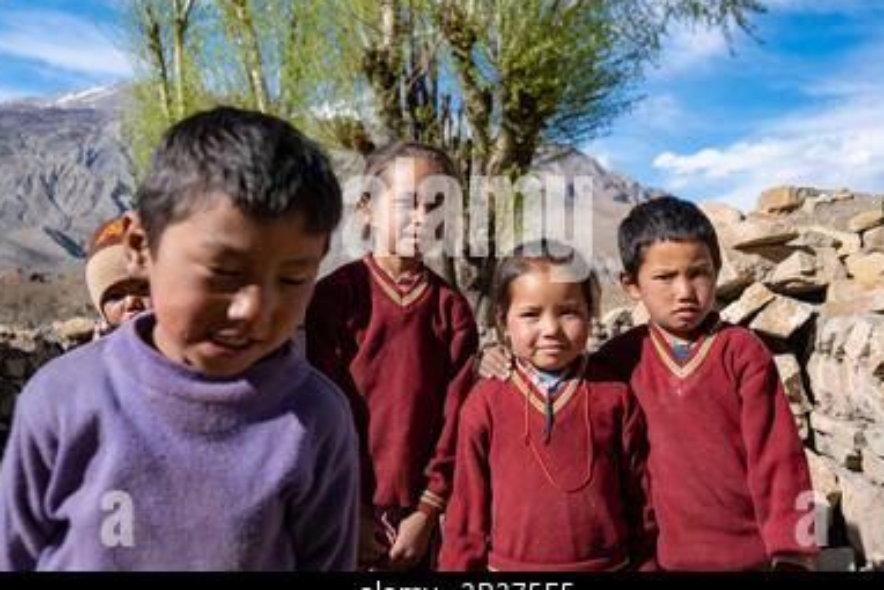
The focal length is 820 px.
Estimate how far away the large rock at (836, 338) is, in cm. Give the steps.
Endpoints: (835, 316), (835, 356)
Physical size ≈ 21.1 cm
Apparent size = 356 - 316 = 40 px
Distance = focal length · physical size / apparent size = 820 · 21.1 / 40 = 432.6 cm
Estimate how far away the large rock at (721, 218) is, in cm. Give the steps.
Endpoints: (702, 211), (742, 211)
Physical size ≈ 31.1 cm
Apparent size = 742 - 702 = 40 px
Distance = focal length · physical size / apparent size = 820 · 31.1 / 40 = 637.5 cm
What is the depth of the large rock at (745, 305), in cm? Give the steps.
Endpoints: (726, 321), (767, 286)
Physical size ≈ 32.4 cm
Apparent size = √((767 - 726)² + (321 - 286)²) = 54 px
Distance = focal length · physical size / apparent size = 820 · 32.4 / 54 = 492.0 cm
